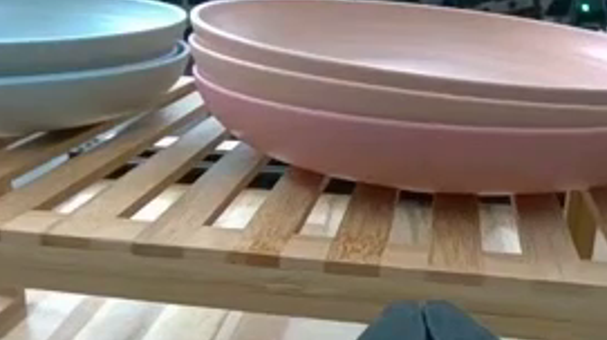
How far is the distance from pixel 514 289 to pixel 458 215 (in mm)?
43

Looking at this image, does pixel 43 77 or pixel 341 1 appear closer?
pixel 43 77

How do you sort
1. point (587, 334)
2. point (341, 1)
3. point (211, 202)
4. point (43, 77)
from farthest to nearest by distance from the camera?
point (341, 1)
point (43, 77)
point (211, 202)
point (587, 334)

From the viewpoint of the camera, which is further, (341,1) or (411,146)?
(341,1)

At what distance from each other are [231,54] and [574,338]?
0.132 m

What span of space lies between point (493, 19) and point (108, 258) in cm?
22.2

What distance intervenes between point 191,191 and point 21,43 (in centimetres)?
8.6

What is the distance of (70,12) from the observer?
41.5 cm

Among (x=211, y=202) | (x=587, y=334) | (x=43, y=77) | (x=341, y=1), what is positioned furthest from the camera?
(x=341, y=1)

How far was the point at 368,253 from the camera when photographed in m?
0.203

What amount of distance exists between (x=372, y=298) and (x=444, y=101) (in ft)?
0.192

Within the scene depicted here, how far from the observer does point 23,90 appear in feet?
0.917

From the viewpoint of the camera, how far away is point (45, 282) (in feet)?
0.726

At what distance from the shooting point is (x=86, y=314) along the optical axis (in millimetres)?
519

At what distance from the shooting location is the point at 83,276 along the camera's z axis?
0.713ft

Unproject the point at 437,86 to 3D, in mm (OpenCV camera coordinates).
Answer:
(38, -23, 201)

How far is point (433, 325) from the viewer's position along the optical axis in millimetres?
92

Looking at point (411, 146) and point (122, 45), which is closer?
point (411, 146)

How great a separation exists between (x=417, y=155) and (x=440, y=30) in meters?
0.141

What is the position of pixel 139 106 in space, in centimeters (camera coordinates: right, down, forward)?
(-7.0, -2.7, 32.3)

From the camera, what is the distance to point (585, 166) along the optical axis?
222 millimetres

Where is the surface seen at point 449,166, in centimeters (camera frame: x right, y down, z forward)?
(4.5, -0.1, 21.8)

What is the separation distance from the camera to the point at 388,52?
33.3 centimetres
